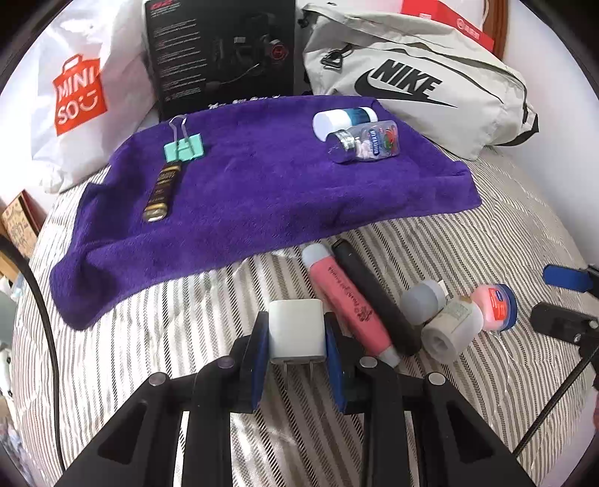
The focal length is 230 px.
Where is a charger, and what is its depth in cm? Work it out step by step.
Position in the image: (296, 329)
Edge pixels: (269, 335), (325, 333)
Size in pixels = sqrt((325 - 269)^2 + (335 - 333)^2) = 56 px
Physical size ≈ 2.5 cm
Depth = focal length * physical size / size in pixels = 230 * 2.5 / 56 = 10.3 cm
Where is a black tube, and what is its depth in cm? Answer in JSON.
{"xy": [374, 296], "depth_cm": 12.0}
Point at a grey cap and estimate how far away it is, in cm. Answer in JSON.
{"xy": [421, 301], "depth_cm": 11.5}
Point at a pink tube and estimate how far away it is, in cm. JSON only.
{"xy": [348, 299], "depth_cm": 12.3}
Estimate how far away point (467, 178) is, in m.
0.156
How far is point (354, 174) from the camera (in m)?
0.198
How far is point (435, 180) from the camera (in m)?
0.148
